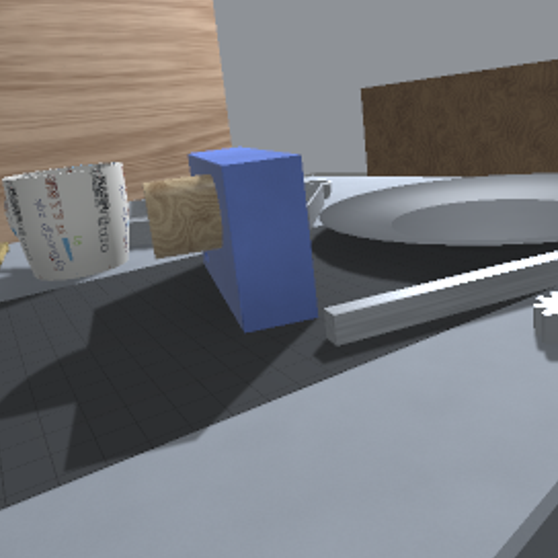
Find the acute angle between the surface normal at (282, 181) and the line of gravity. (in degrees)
About 90°.
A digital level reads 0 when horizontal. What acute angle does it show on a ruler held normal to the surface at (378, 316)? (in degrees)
About 1°.
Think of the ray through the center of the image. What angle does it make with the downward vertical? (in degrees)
About 73°.
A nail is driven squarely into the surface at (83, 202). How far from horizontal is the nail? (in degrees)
About 2°.
